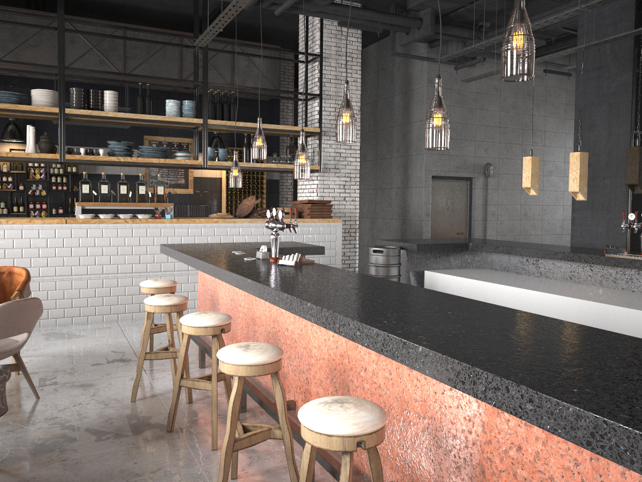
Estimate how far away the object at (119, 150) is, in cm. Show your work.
Edge pixels: (108, 150), (133, 151)
True size ≈ 34.5 cm
Apparent size = sqrt((133 - 108)^2 + (151 - 150)^2) = 25 px
Focal length ≈ 560 px
Distance = focal length * true size / apparent size = 560 * 34.5 / 25 = 772.8 cm
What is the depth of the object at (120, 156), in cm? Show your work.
Edge pixels: (109, 155), (132, 156)
True size ≈ 32.8 cm
Apparent size = sqrt((132 - 109)^2 + (156 - 155)^2) = 23 px
Distance = focal length * true size / apparent size = 560 * 32.8 / 23 = 798.6 cm
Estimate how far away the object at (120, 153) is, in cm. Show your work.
Edge pixels: (107, 153), (133, 153)
True size ≈ 36.7 cm
Apparent size = 133 - 107 = 26 px
Distance = focal length * true size / apparent size = 560 * 36.7 / 26 = 790.5 cm
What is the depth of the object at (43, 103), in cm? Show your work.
Edge pixels: (31, 103), (58, 103)
True size ≈ 36.1 cm
Apparent size = 58 - 31 = 27 px
Distance = focal length * true size / apparent size = 560 * 36.1 / 27 = 748.7 cm
